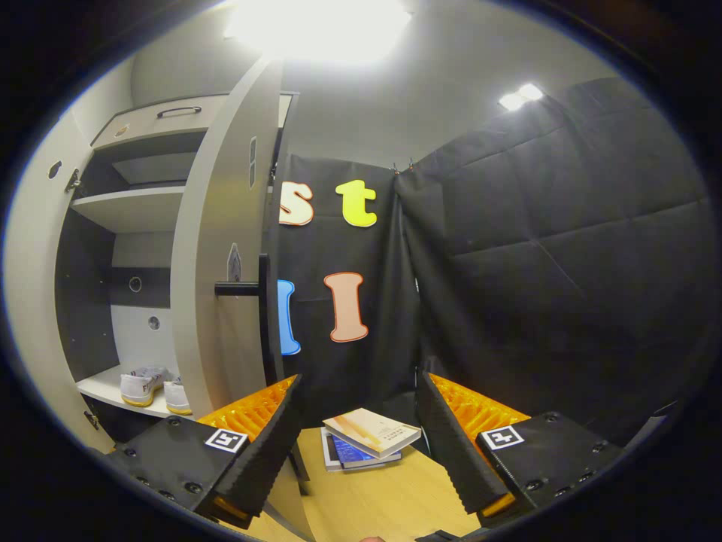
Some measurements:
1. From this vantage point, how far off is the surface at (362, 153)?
~116.3 centimeters
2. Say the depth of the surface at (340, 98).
~109.0 centimeters
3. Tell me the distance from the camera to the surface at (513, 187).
~60.1 centimeters
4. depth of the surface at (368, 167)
~114.3 centimeters
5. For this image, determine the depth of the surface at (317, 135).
~106.4 centimeters
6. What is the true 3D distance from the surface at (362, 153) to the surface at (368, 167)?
~12.1 centimeters
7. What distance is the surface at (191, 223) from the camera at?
~10.4 centimeters
